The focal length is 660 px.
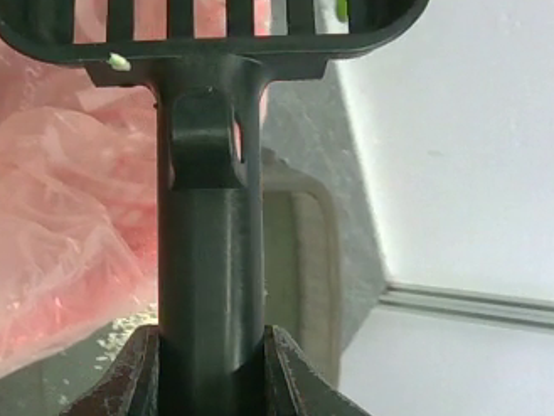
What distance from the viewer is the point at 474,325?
85.4cm

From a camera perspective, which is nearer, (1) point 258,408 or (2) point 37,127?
(1) point 258,408

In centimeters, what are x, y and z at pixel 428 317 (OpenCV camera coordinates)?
(20.1, 14.7, 88.8)

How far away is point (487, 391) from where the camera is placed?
2.481ft

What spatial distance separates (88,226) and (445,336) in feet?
2.41

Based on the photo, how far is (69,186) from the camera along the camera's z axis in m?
0.22

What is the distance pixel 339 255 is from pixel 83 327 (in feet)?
1.26

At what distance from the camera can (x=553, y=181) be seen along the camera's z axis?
730mm

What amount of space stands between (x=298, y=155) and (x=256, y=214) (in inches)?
22.28

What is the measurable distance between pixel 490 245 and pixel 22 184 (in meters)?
0.70

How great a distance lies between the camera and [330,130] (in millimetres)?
755

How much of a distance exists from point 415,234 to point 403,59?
0.24 metres

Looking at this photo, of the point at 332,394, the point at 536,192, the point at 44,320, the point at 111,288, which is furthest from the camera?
the point at 536,192

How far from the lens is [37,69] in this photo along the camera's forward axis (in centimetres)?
28.6

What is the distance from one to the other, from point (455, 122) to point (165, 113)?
25.68 inches

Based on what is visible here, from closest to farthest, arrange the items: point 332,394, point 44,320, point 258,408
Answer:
point 332,394 < point 258,408 < point 44,320

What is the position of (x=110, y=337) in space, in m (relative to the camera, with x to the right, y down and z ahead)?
(-0.127, 0.099, 0.488)

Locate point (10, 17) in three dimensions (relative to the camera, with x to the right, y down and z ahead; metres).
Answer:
(-0.060, -0.043, 0.147)

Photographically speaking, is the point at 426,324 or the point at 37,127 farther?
the point at 426,324

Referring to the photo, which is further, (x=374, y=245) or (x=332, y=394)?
(x=374, y=245)

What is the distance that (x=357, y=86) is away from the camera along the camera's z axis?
78.4 cm

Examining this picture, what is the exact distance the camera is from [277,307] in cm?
61.8

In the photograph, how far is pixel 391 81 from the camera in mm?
760
